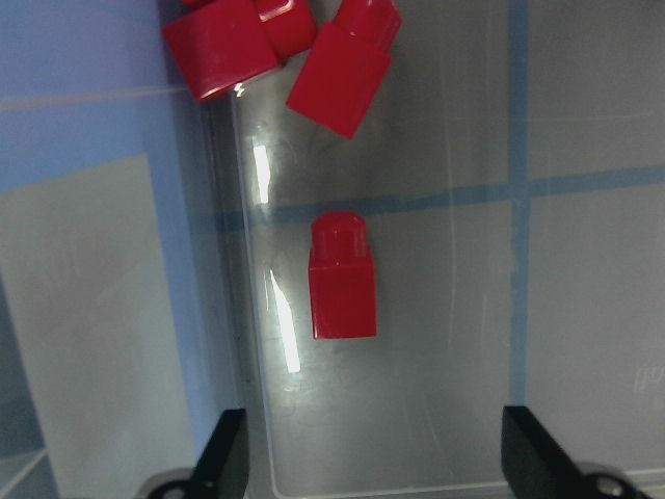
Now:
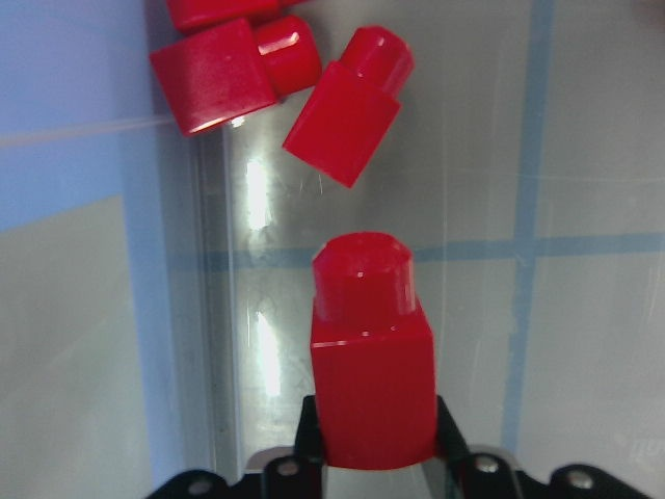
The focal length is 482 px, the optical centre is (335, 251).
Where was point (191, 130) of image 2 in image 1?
[203, 95]
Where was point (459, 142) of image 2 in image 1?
[451, 93]
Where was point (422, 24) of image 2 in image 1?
out of view
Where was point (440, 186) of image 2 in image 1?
[435, 136]
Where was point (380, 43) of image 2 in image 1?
[369, 3]
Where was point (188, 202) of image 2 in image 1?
[204, 166]
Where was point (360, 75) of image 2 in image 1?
[352, 34]
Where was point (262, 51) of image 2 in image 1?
[262, 18]
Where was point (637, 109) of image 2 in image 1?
[618, 49]
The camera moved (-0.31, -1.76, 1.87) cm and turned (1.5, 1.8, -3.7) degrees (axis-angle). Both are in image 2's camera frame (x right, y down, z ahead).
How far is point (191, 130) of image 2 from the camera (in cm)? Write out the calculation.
Same point in image 1: (203, 95)
Lens distortion: small
Without the rotation = (203, 95) rotated by (-1.5, -1.8, 3.7) degrees = (198, 99)
Parallax in y = 99 - 130 = -31 px
Pixels from centre = 99 - 251 = -152 px
Depth = (focal length · move down - pixels from centre · move ahead) / parallax = (482 · (-1.76) - (-152) · 1.87) / (-31) = (-848.32 - (-284.24)) / (-31) = -564.08 / (-31) = 18.2 cm
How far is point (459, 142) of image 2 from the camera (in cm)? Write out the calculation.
Same point in image 1: (451, 93)
Lens distortion: small
Without the rotation = (451, 93) rotated by (-1.5, -1.8, 3.7) degrees = (444, 115)
Parallax in y = 115 - 142 = -27 px
Pixels from centre = 115 - 251 = -136 px
Depth = (focal length · move down - pixels from centre · move ahead) / parallax = (482 · (-1.76) - (-136) · 1.87) / (-27) = (-848.32 - (-254.32)) / (-27) = -594 / (-27) = 22.0 cm
